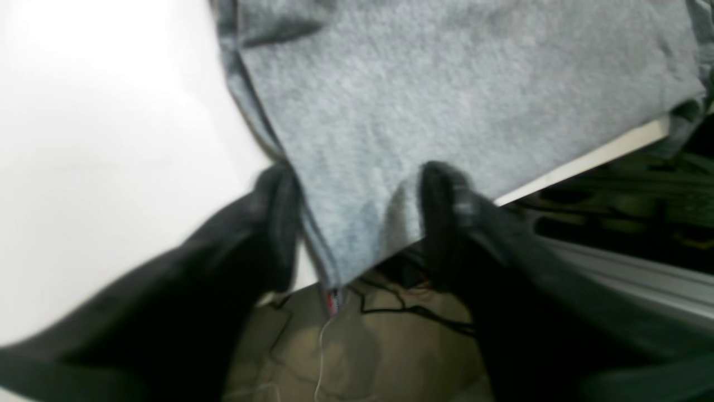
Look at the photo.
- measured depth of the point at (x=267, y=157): 129 mm
